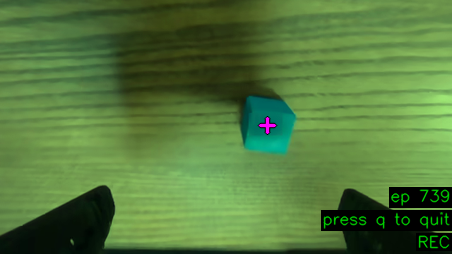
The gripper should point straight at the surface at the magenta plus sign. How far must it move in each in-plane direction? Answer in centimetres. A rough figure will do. 2cm right, 1cm up
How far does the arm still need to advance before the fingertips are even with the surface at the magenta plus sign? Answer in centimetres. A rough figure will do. roughly 4cm
